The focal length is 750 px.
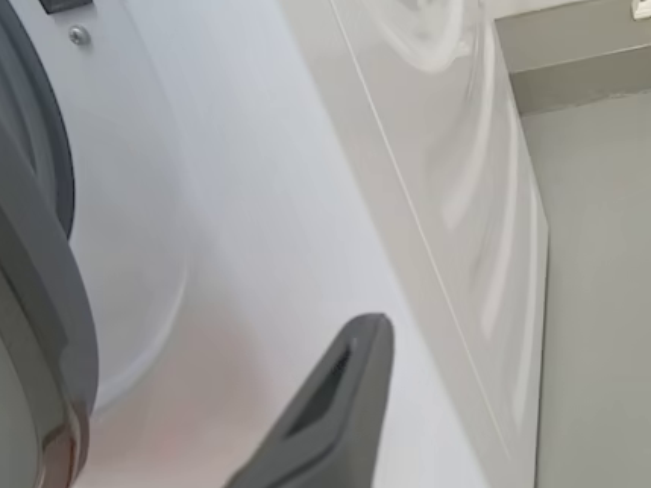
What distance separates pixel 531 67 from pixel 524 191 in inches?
14.15

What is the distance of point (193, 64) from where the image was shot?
1.002 feet

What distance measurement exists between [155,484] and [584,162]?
608 millimetres

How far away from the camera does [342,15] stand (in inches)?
13.00

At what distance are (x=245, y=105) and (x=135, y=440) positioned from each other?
0.255 m

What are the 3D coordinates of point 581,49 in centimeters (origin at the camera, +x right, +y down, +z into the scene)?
(33.3, -25.8, 93.3)

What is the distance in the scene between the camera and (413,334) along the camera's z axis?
1.202 feet

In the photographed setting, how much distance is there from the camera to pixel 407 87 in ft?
1.294

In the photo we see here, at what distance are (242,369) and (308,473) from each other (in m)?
0.345

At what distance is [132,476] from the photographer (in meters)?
0.509

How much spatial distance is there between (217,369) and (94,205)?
0.104 meters

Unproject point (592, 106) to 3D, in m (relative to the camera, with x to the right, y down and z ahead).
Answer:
(0.362, -0.189, 0.974)

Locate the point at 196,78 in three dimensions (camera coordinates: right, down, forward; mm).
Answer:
(-48, -65, 309)

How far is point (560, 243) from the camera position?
769mm

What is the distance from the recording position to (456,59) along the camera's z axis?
0.500 m

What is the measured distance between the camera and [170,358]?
0.427 m

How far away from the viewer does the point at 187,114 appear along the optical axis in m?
0.322

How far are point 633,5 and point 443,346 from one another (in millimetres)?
780
